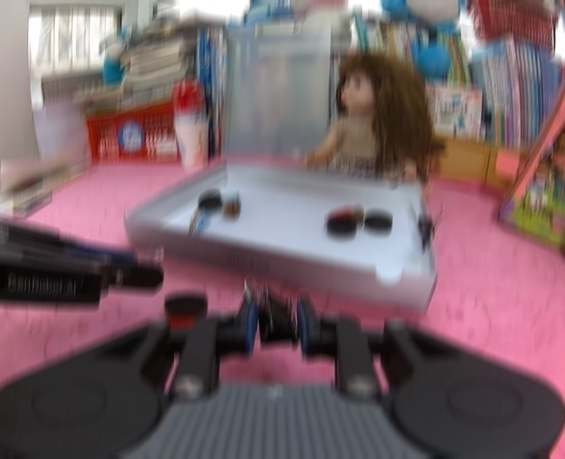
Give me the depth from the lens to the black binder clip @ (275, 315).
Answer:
Estimated at 13.1 centimeters.
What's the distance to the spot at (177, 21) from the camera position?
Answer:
I'd say 50.7 centimeters.
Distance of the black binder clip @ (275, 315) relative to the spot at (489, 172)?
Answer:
About 53.9 centimeters, straight-line.
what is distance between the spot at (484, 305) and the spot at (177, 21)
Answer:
Best guess: 73.2 centimeters.
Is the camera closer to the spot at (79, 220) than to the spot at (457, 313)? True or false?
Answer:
false
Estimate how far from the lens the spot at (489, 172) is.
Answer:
45.9 centimeters.
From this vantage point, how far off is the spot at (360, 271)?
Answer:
The camera is 21.0 centimeters from the spot at (360, 271).
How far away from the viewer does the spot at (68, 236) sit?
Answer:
32.4 centimeters or so.
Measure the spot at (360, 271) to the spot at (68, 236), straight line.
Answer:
~36.5 centimeters
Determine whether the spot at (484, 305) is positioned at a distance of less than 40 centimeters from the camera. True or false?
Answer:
true
